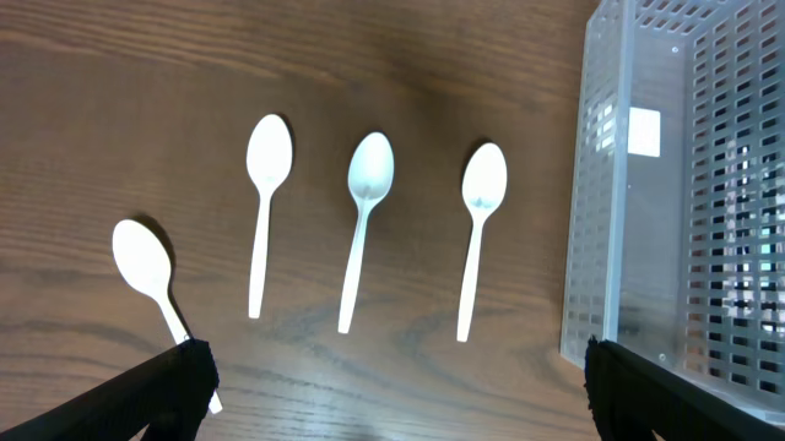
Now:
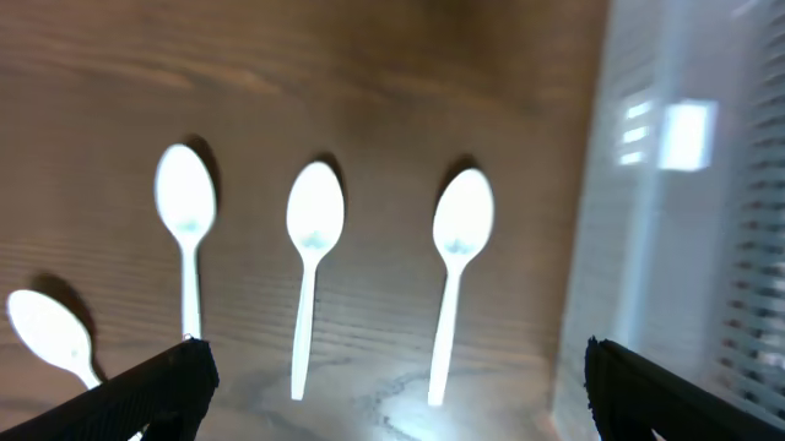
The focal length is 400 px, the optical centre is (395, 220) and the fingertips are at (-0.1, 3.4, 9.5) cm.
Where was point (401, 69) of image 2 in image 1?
[438, 75]
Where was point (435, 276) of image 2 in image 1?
[463, 228]
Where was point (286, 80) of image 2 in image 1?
[353, 79]
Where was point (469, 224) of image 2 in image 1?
[489, 185]
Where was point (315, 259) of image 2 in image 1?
[368, 208]
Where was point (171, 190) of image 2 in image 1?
[259, 149]
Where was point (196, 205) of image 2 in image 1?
[276, 162]
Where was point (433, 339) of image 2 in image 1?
[461, 283]
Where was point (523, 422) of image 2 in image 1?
[537, 359]
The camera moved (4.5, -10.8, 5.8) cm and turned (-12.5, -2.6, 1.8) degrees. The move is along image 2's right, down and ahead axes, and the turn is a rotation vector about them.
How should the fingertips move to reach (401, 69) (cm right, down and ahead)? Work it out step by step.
Match in image 1: (438, 75)
Lens distortion: small
Without the rotation = (438, 75) rotated by (12.5, 2.6, -1.8) degrees = (456, -37)
Parallax in y = -37 - 69 = -106 px
Pixels from centre = -37 - 220 = -257 px
Depth = (focal length × move down - pixels from centre × move ahead) / parallax = (400 × (-10.8) - (-257) × 5.8) / (-106) = (-4320 - (-1490.6)) / (-106) = -2829.4 / (-106) = 26.7 cm
Right of the camera = (x - centre x) × depth / focal length = (401 - 395) × 26.7 / 400 = 0.4 cm
Down from the camera = (y - centre y) × depth / focal length = (69 - 220) × 26.7 / 400 = -10.1 cm
From the fingertips = (right, down, depth) - fingertips = (0.4, -10.1, 26.7) - (-0.1, 3.4, 9.5) = (0.5, -13.5, 17.2) cm
Is that point where the fingertips would close? no
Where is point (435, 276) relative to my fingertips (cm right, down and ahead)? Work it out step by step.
Match in image 1: (463, 228)
Lens distortion: small
Without the rotation = (463, 228) rotated by (12.5, 2.6, -1.8) degrees = (482, 137)
Parallax in y = 137 - 276 = -139 px
Pixels from centre = 137 - 220 = -83 px
Depth = (focal length × move down - pixels from centre × move ahead) / parallax = (400 × (-10.8) - (-83) × 5.8) / (-139) = (-4320 - (-481.4)) / (-139) = -3838.6 / (-139) = 27.6 cm
Right of the camera = (x - centre x) × depth / focal length = (435 - 395) × 27.6 / 400 = 2.8 cm
Down from the camera = (y - centre y) × depth / focal length = (276 - 220) × 27.6 / 400 = 3.9 cm
From the fingertips = (right, down, depth) - fingertips = (2.8, 3.9, 27.6) - (-0.1, 3.4, 9.5) = (2.9, 0.5, 18.1) cm
Is that point where the fingertips would close? no
